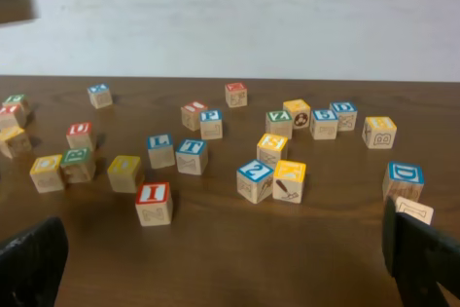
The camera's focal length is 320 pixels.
Query: Approaching the wooden cube at pixel (153,204) to sweep it over to the J-marked block at pixel (379,127): come at it from the right or left, in camera terms?
Result: left
Query: From the camera, which is not to the left of the other, the wooden cube at pixel (153,204) or the J-marked block at pixel (379,127)?
Result: the J-marked block
